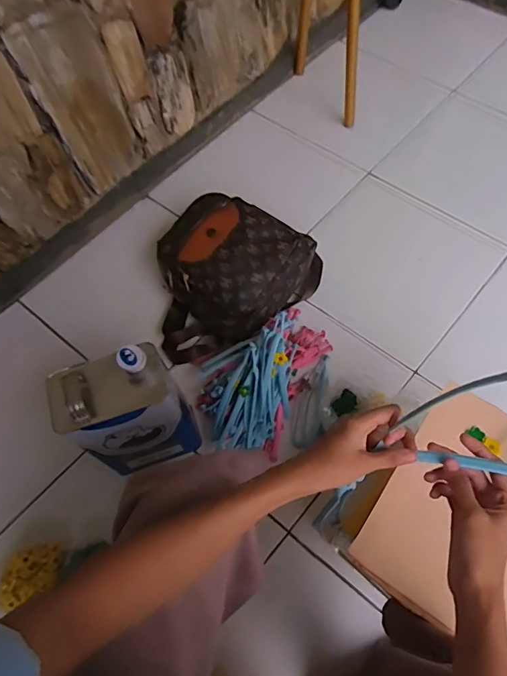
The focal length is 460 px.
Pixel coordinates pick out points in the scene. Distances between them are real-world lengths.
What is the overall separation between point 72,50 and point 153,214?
33.8cm

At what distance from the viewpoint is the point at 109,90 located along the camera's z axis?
1.019 meters

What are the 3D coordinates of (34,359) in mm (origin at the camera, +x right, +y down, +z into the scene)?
(-501, 59, 1109)

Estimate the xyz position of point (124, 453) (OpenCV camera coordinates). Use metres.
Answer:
(-0.207, 0.191, 0.749)

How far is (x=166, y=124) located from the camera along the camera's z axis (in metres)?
1.151

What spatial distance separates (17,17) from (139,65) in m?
0.242

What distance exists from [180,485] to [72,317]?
2.658 ft

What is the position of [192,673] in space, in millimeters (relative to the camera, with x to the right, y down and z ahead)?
(-56, 309, 396)

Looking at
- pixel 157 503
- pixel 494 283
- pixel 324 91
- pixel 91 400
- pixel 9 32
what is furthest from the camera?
pixel 324 91

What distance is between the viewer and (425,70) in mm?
1492

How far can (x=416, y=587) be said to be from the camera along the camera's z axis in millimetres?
489

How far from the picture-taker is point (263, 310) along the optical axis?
0.895 meters

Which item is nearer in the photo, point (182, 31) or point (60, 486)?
point (60, 486)

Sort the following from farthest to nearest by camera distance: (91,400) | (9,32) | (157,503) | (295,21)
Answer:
1. (295,21)
2. (9,32)
3. (91,400)
4. (157,503)

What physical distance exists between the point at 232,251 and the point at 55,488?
1.787 ft

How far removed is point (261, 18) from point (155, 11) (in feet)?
1.045

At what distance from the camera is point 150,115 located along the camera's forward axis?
1.112m

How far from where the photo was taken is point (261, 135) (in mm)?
1389

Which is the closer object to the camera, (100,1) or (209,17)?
(100,1)

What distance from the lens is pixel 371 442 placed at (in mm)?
419

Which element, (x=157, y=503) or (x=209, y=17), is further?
(x=209, y=17)

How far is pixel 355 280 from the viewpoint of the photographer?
41.57 inches

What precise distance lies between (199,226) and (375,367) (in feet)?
1.444
